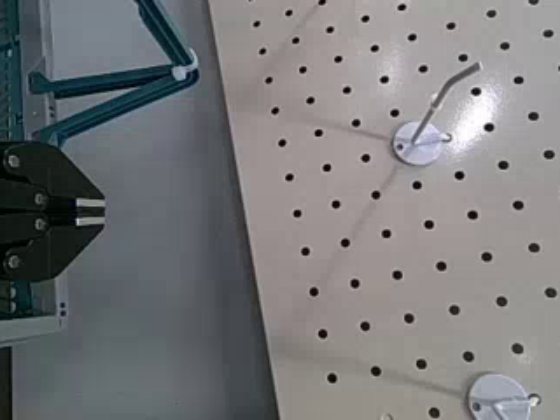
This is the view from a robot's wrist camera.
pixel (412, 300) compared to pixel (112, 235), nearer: Pixel (412, 300).
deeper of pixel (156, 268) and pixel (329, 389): Pixel (156, 268).
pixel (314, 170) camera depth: 11.3 in.
